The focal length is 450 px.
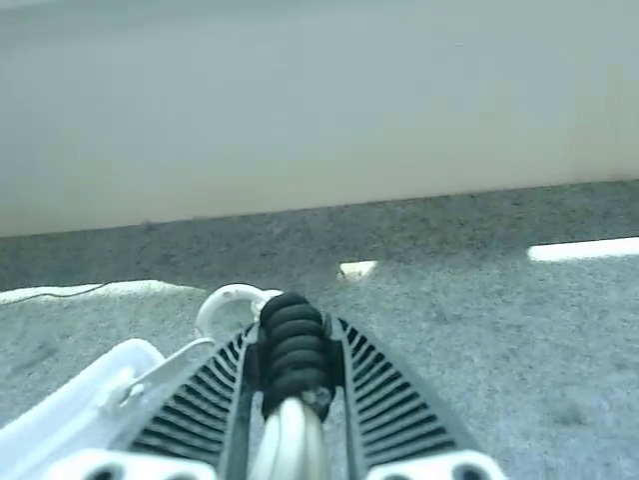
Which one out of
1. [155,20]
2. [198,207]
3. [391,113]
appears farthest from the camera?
[198,207]

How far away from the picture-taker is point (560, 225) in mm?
377

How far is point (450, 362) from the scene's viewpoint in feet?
0.999

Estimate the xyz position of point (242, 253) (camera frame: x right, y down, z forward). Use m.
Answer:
(-0.082, 0.012, 0.417)

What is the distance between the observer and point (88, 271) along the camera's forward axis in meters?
0.437

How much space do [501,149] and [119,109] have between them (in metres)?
0.363

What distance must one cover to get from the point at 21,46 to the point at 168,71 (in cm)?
11.4

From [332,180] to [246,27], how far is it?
167 millimetres

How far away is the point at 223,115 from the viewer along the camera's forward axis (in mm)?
413

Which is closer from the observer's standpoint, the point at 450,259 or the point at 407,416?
the point at 407,416

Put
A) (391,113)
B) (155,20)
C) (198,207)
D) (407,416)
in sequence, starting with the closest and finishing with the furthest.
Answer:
(407,416), (155,20), (391,113), (198,207)

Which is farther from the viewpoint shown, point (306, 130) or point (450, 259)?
point (306, 130)

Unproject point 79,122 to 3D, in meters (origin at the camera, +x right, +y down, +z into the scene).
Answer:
(-0.228, -0.107, 0.411)

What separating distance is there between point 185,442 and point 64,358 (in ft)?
1.127

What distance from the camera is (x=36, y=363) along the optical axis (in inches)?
14.38

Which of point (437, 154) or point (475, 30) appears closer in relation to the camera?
point (475, 30)

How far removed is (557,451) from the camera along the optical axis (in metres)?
0.255

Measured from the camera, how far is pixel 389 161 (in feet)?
1.491

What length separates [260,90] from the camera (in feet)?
1.307

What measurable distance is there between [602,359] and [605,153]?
252 millimetres

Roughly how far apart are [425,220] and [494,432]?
191 millimetres

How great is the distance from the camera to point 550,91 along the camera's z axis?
410 mm

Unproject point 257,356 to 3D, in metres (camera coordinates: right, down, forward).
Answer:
(-0.018, 0.029, 0.112)
